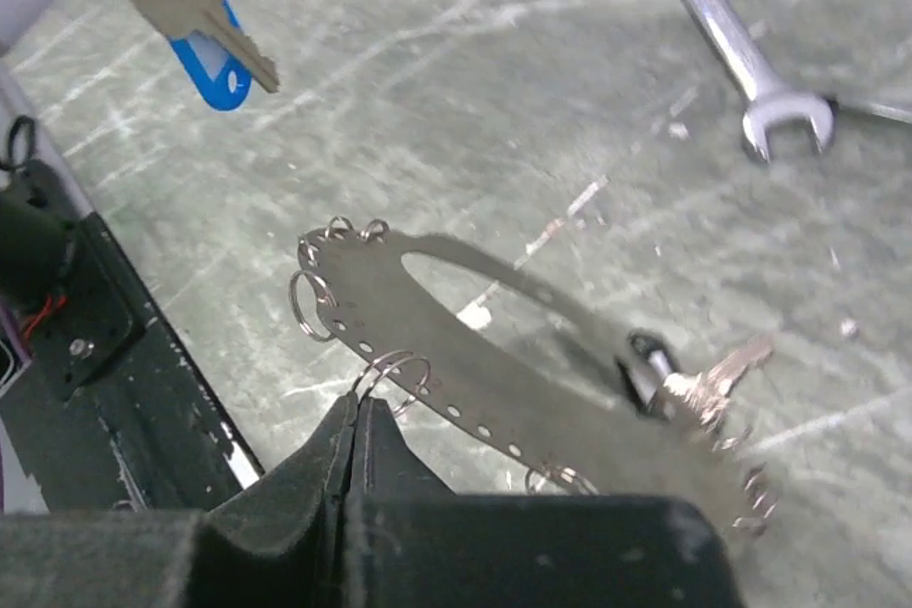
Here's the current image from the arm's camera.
Query: Suppose the blue tag seen at (211, 78) and the side spanner swapped spots. In the image, which side of the blue tag seen at (211, 78) would the side spanner then be on: left or right?
(A) right
(B) left
Result: B
Query: Dragging the mouse pointer from the blue tag seen at (211, 78) to the side spanner in this image, which way would it move, left or right?
(A) left
(B) right
Result: B
